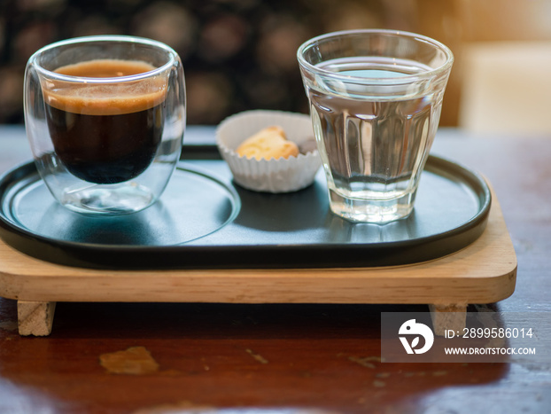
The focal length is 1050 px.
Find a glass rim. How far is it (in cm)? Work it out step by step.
Pixel: (376, 80)
Edges: (297, 55), (453, 58)
Size in pixels = √((453 − 297)² + (58 − 55)²) = 156 px
Physical size ≈ 6.5 cm
Depth = focal length × physical size / size in pixels = 1050 × 6.5 / 156 = 43.8 cm
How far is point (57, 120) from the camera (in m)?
0.441
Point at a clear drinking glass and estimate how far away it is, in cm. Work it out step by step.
Pixel: (375, 115)
Edges: (373, 222), (375, 30)
Size in pixels = √((375 − 373)² + (222 − 30)²) = 192 px
Physical size ≈ 8.1 cm
Depth = focal length × physical size / size in pixels = 1050 × 8.1 / 192 = 44.3 cm
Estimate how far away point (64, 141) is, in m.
0.444
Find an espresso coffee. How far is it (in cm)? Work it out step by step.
Pixel: (105, 121)
Edges: (96, 60), (114, 183)
Size in pixels = √((114 − 96)² + (183 − 60)²) = 124 px
Physical size ≈ 5.2 cm
Depth = focal length × physical size / size in pixels = 1050 × 5.2 / 124 = 44.0 cm
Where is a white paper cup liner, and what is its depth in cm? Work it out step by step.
Pixel: (273, 167)
Edges: (216, 129), (315, 172)
Size in pixels = √((315 − 216)² + (172 − 129)²) = 108 px
Physical size ≈ 4.9 cm
Depth = focal length × physical size / size in pixels = 1050 × 4.9 / 108 = 47.6 cm
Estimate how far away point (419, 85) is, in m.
0.421
